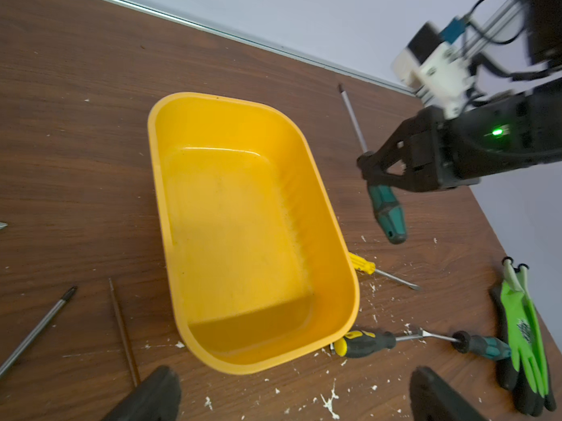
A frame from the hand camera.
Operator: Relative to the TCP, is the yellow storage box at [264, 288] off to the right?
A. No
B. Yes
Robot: A
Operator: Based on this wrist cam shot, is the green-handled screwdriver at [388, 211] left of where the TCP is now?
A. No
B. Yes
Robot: A
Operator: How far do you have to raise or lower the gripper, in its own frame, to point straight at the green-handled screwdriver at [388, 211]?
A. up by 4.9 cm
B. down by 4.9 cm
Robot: B
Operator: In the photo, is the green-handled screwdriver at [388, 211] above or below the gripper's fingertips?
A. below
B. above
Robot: B
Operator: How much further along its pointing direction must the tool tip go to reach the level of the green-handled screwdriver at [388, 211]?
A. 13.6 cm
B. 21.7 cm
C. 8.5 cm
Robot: B
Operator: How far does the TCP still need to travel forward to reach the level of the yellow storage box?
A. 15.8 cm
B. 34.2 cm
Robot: A
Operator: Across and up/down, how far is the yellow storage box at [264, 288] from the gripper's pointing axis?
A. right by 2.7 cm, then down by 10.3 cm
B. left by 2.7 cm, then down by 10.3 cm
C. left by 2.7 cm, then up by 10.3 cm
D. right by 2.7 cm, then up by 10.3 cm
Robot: B
